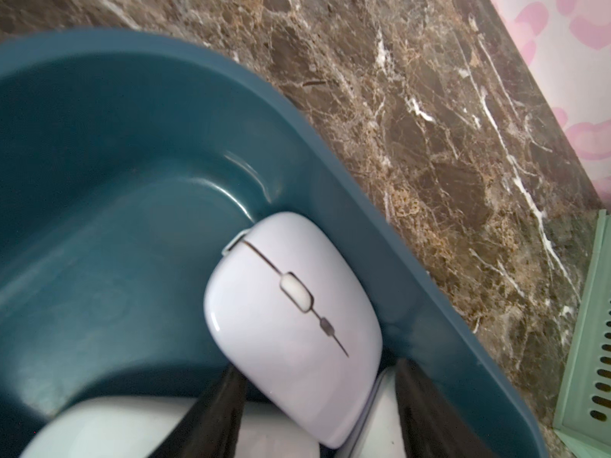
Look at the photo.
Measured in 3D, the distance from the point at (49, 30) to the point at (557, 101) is 0.470 meters.
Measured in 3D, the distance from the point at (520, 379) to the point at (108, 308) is 0.301 meters.
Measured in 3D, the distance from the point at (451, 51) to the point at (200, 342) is 0.279 meters.
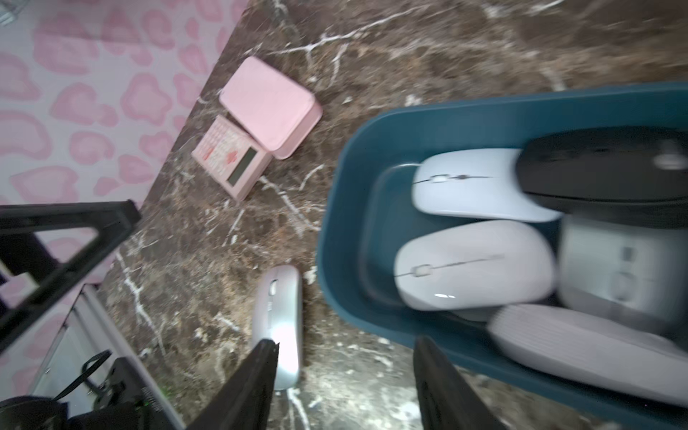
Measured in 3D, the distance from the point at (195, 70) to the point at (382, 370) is 0.644 meters.
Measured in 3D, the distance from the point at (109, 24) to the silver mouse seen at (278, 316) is 0.549 meters.
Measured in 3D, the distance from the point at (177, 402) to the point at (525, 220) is 0.407 meters.
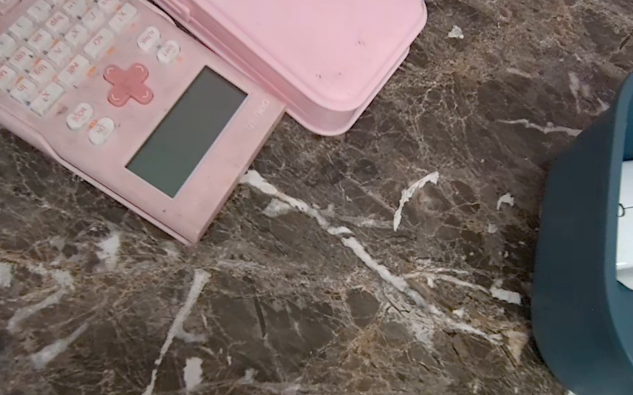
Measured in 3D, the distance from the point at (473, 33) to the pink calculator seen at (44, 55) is 0.228 meters.
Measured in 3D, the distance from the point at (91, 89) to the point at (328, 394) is 0.158 meters.
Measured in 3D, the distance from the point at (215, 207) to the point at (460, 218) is 0.127 meters.
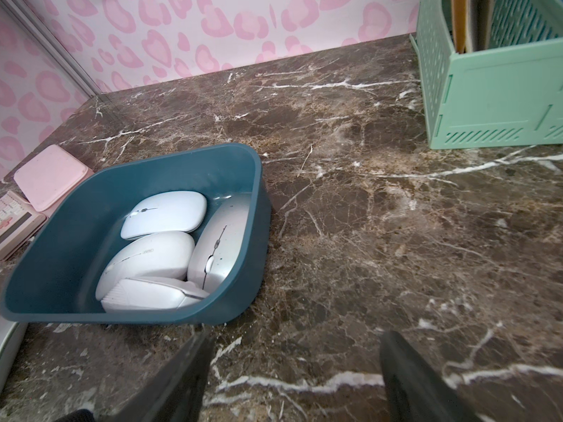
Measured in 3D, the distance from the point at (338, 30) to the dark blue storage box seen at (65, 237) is 0.537 meters.
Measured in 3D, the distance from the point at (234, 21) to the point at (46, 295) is 0.530 meters.
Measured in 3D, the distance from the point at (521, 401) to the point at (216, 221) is 0.255 meters.
